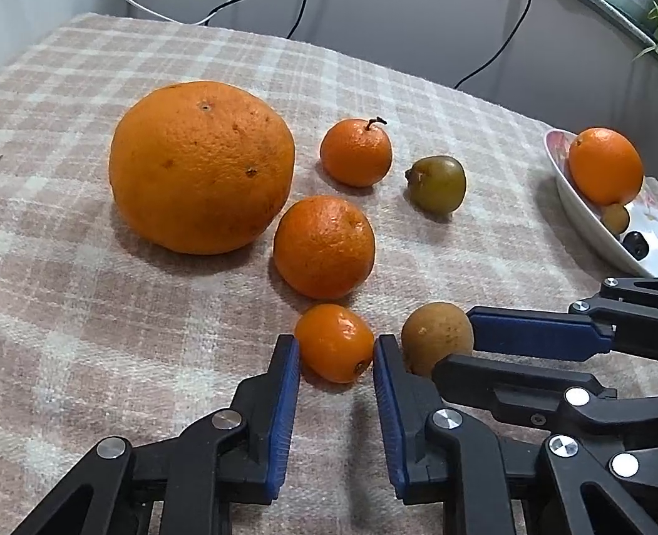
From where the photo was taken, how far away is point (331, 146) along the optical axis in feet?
0.613

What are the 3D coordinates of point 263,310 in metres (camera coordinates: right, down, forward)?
(-0.024, 0.016, 0.140)

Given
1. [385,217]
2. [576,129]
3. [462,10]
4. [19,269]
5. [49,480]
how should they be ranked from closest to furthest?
[49,480] → [19,269] → [385,217] → [462,10] → [576,129]

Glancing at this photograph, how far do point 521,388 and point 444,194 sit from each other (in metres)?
0.118

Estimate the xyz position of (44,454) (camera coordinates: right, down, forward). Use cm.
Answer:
(-8.6, 5.8, 8.3)

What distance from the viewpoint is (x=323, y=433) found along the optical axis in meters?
0.117

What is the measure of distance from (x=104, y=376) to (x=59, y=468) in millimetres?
36

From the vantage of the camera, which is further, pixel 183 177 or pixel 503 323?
pixel 503 323

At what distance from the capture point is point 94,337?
112 millimetres

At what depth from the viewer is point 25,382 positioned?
0.304 feet

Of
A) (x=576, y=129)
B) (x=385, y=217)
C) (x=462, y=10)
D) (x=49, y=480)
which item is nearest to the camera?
(x=49, y=480)

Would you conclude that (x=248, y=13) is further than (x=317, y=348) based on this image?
Yes

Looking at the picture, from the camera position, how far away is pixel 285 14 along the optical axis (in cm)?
42.2

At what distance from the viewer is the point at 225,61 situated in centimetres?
25.2

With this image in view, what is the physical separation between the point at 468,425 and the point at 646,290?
0.112 meters

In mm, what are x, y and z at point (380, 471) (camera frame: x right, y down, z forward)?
(16, 66, 112)

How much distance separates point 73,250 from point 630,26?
0.723m

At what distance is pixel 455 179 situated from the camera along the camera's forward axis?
193 millimetres

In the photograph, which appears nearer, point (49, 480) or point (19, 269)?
point (49, 480)

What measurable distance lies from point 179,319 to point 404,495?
0.095 metres

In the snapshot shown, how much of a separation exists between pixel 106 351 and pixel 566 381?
14.5cm

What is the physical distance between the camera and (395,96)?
0.291m

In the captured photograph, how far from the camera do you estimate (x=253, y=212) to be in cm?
13.1
